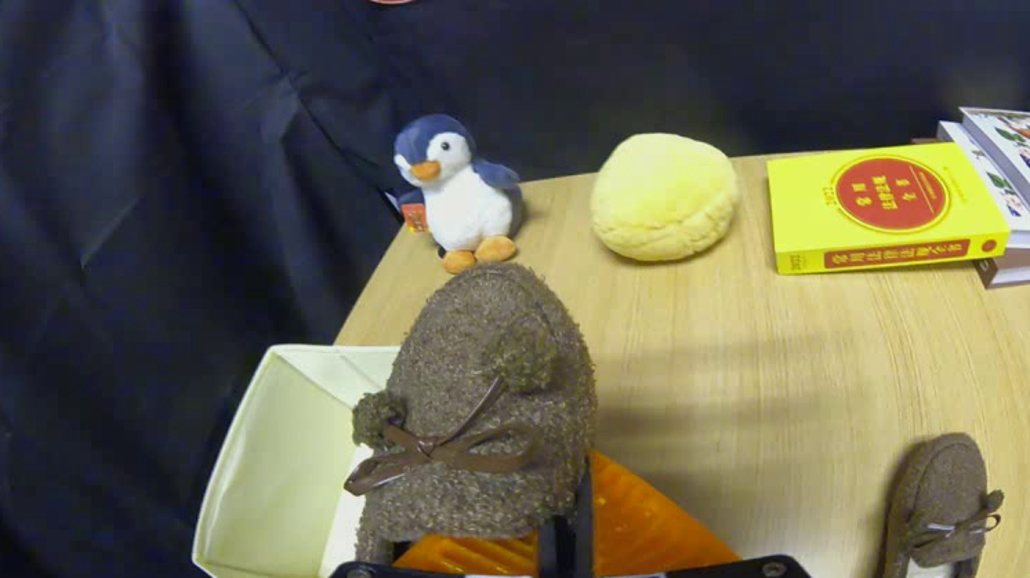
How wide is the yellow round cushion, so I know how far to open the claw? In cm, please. 16.1 cm wide.
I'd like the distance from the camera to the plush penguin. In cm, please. The depth is 55.7 cm.
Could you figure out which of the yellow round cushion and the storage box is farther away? It's the yellow round cushion.
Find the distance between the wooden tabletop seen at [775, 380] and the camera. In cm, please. Maybe 37.2 cm.
